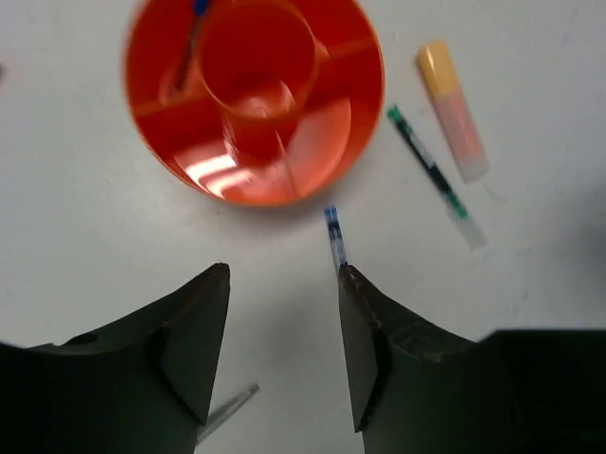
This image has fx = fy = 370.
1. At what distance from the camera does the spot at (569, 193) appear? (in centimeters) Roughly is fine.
Around 33 centimeters.
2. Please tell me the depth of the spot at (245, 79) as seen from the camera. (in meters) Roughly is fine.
Around 0.26 meters.
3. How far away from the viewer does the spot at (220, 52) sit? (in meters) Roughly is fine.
Around 0.21 meters.
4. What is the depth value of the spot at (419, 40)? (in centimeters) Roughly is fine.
Around 32 centimeters.
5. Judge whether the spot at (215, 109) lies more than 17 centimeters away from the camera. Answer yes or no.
Yes.
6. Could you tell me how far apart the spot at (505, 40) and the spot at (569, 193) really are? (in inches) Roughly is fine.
Around 6 inches.
